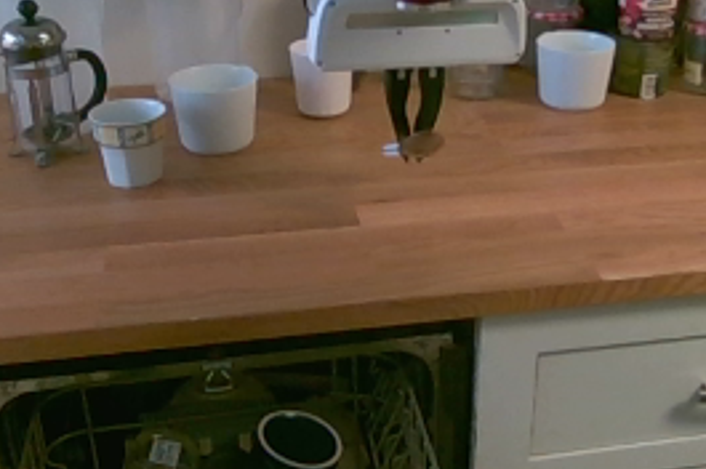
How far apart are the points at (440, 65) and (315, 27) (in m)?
0.127
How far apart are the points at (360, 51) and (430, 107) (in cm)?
9.4
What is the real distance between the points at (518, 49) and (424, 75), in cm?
9.1
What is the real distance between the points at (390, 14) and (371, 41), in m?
0.029
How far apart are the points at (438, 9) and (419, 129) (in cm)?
12.1
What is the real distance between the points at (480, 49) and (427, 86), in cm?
6.1
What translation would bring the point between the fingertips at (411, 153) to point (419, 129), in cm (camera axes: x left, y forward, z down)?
-0.7, -2.2, -2.2
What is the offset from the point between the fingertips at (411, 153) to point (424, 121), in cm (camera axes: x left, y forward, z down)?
-1.2, -2.5, -3.0
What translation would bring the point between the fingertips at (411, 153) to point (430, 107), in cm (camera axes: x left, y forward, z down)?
-1.7, -3.0, -4.2
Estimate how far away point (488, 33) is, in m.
0.988
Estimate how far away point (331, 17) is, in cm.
94.9
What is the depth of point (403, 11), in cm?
96.4
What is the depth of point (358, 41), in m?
0.965
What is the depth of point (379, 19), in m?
0.963
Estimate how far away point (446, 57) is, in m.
0.990
